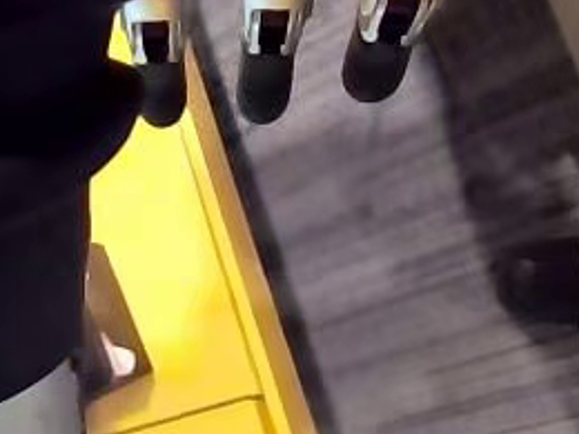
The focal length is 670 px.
- In three-dimensional space, how far apart are the spot at pixel (x=404, y=392) and the spot at pixel (x=399, y=399) in inches?
- approx 0.3 inches
- How far off is the spot at pixel (x=156, y=428) from whoever took this picture in inches?
- It's 18.2 inches away.
- I want to know how far the spot at pixel (x=308, y=252) is from the spot at pixel (x=437, y=359). Report lengths in inches.
- About 6.0 inches apart.
